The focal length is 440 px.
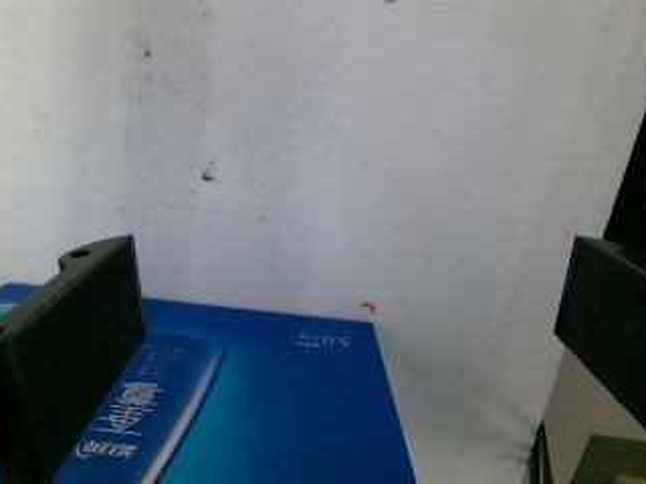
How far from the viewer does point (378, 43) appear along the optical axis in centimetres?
24.6

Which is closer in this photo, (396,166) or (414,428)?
(396,166)

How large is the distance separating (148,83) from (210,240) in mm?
100

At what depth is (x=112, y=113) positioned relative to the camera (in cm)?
25.2

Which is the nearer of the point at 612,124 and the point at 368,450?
the point at 368,450

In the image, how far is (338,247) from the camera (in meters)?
0.284

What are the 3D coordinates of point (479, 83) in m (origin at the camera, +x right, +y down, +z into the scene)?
(0.090, -0.092, 0.255)

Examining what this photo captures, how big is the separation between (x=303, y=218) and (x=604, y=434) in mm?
1324

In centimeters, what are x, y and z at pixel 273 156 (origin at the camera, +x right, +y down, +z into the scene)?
(-3.0, -5.2, 26.4)

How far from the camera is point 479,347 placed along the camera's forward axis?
0.311m

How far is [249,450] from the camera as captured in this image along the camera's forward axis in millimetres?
177

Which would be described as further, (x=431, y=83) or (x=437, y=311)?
(x=437, y=311)

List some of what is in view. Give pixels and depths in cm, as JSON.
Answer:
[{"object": "printed blue carton", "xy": [287, 404], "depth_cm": 20.8}]

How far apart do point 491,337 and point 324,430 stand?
0.541 ft

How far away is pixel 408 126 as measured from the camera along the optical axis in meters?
0.261

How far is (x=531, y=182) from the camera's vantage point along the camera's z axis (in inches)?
10.83

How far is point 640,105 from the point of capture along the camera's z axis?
0.861 feet

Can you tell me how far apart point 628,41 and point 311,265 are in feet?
0.736
